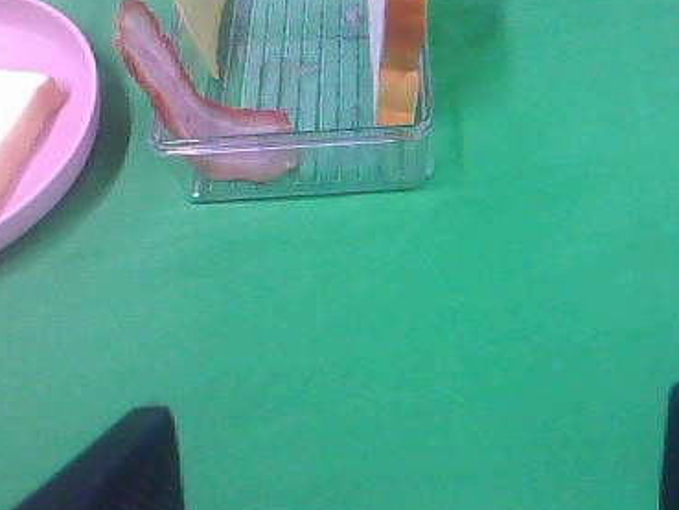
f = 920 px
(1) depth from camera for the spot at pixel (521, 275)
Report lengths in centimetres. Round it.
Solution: Roughly 42 cm.
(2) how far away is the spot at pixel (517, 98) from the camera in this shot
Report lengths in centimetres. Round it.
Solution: Roughly 49 cm.
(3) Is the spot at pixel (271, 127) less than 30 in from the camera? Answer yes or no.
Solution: Yes.
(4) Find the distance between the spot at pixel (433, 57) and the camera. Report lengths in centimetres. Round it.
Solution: Roughly 52 cm.
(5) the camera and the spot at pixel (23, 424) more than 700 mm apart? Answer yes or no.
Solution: No.
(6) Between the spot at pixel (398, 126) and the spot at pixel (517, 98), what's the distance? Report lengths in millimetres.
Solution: Roughly 91 mm.
